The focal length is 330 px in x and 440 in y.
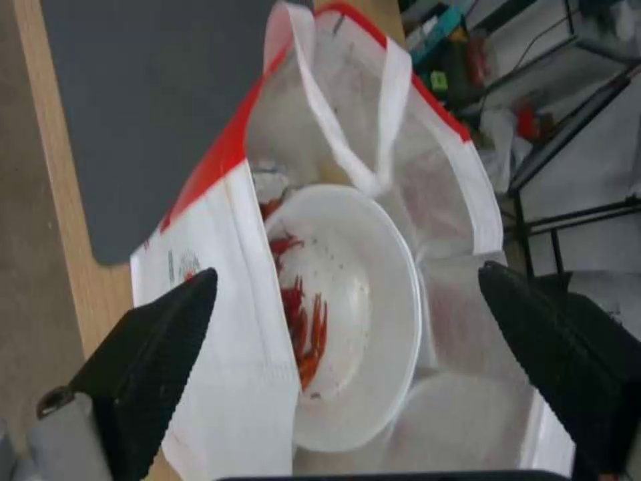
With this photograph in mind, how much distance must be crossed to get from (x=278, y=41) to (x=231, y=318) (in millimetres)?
152

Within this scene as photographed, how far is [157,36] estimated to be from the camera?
0.437 meters

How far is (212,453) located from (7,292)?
3.453 ft

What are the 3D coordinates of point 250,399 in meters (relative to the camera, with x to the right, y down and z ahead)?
(-0.046, 0.077, 0.208)

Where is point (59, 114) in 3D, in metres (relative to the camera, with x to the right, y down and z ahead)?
(-0.308, -0.112, 0.374)

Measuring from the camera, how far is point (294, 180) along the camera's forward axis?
1.470 ft

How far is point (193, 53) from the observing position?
0.462 meters

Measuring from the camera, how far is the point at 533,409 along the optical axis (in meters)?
0.296

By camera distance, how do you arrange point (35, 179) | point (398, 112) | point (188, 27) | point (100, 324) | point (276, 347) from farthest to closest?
point (35, 179) > point (188, 27) > point (100, 324) > point (398, 112) > point (276, 347)

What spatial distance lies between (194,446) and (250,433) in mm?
101

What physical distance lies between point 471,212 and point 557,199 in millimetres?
2786

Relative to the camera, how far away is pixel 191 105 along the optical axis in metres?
0.453

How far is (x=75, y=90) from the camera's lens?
0.381m

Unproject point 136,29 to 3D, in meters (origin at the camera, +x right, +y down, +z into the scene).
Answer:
(-0.244, -0.210, 0.422)

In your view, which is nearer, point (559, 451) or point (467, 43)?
point (559, 451)

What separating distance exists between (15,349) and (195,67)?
0.927 metres

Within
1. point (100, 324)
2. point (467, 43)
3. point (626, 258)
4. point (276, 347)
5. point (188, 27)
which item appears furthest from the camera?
point (626, 258)

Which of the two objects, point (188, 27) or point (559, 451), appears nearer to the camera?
point (559, 451)

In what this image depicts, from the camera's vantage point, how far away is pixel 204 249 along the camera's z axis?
227 millimetres

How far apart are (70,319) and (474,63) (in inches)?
60.11

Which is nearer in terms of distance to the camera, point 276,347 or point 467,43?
point 276,347

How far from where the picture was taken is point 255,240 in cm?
18.5

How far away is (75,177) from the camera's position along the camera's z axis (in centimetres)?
37.6
